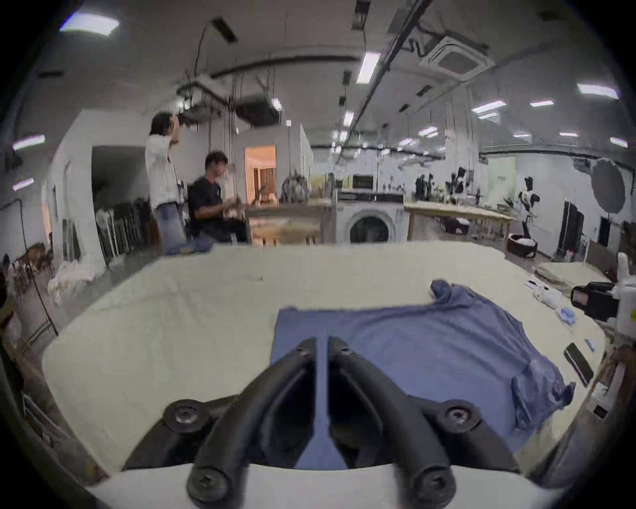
[request] Give the depth of point [180, 148] relative to the camera.
[reply] Maybe 13 feet.
[request] How much is the distance from point [471, 325] to point [208, 374]?
[reply] That's roughly 2 feet.
[request] What is the distance between the camera and point [208, 374]?
[reply] Around 1 foot.
[request] Straight-line distance, point [262, 296] to point [180, 148]?
[reply] Best guess: 20 feet.
[request] Next, the distance between point [401, 198] and point [239, 139].
[reply] About 21 feet apart.
[request] From where the camera stands, is point [471, 325] or point [401, 198] closer?
[reply] Looks like point [471, 325].
[request] How far does the camera sit from point [239, 139]?
[reply] Roughly 18 feet from the viewpoint.
[request] Does point [441, 200] appear closer to the camera than point [262, 296] in this picture?
[reply] No
